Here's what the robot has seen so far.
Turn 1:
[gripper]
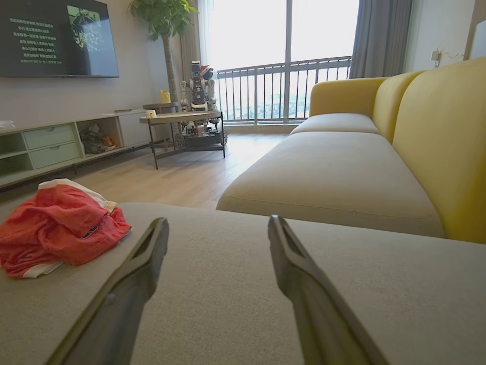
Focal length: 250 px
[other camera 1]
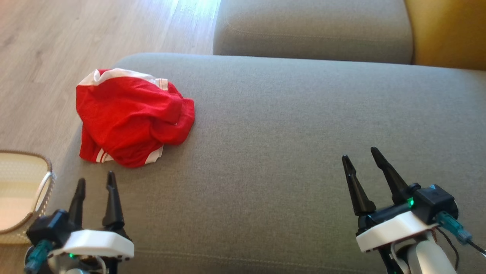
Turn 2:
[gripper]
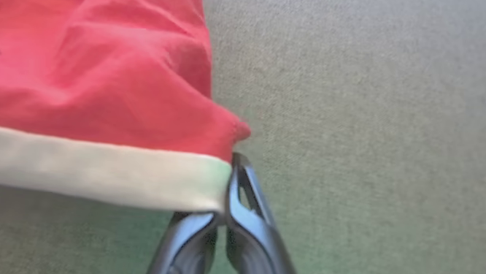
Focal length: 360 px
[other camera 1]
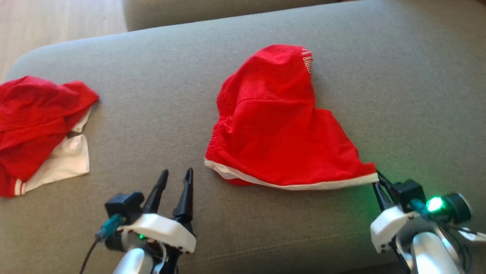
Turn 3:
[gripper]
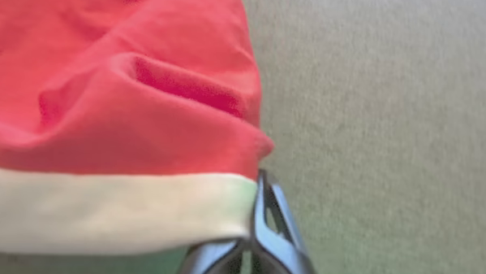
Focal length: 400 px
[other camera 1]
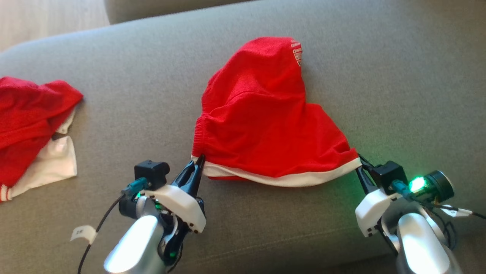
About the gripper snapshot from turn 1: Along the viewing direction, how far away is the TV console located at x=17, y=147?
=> 1.60 m
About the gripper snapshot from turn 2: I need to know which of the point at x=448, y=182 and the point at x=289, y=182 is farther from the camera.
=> the point at x=448, y=182
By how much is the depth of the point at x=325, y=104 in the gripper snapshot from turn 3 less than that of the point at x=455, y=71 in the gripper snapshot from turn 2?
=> 0.05 m
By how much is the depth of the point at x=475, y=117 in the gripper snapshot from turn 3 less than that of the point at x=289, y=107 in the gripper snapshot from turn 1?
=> 3.40 m
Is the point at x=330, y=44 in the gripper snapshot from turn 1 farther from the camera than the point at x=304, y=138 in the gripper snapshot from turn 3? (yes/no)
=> yes
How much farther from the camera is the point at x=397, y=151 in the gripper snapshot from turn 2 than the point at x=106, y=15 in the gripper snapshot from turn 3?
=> 0.04 m
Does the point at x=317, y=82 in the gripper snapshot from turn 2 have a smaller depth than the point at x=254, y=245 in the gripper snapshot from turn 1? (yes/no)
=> yes
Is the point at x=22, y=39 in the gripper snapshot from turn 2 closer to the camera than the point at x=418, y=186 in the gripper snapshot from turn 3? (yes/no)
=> yes
